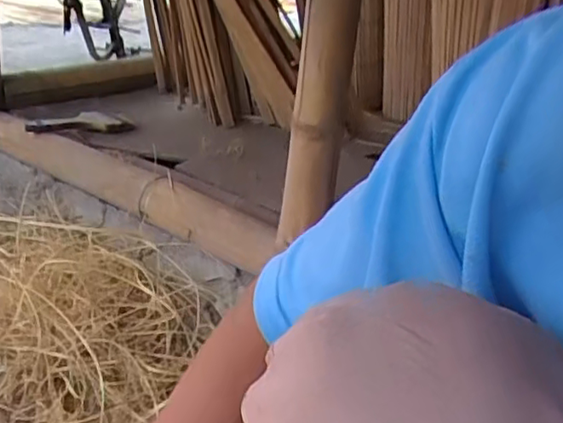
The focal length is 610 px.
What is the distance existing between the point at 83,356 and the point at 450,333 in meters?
0.71

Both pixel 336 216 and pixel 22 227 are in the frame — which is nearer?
pixel 336 216

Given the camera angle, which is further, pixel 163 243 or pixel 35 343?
pixel 163 243

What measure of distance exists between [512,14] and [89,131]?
81.5 cm

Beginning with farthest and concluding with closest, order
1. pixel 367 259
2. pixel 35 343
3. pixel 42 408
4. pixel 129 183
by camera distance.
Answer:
pixel 129 183
pixel 35 343
pixel 42 408
pixel 367 259

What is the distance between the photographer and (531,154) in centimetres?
24.1

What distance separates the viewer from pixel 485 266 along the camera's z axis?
26.5 cm

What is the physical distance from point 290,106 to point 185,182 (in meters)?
0.56

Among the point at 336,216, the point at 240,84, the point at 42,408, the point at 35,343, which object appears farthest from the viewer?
the point at 240,84

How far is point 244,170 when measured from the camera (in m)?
1.12

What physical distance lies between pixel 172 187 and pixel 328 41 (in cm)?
36.1

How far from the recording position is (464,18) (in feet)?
4.09

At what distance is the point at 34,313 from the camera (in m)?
0.84

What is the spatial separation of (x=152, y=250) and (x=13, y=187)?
1.203ft

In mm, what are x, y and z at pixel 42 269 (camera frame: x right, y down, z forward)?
(-335, 80, 851)

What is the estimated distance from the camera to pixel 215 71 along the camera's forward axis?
4.978 ft

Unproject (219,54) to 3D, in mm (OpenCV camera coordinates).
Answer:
(-152, -385, 1508)

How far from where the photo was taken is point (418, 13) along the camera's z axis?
1.37 m

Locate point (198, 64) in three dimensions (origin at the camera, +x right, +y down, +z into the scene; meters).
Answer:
(-0.202, -0.354, 1.485)

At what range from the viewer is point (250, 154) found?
118.0 cm

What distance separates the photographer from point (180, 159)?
1129 mm

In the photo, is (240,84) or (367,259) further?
(240,84)

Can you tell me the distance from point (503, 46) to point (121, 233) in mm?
784
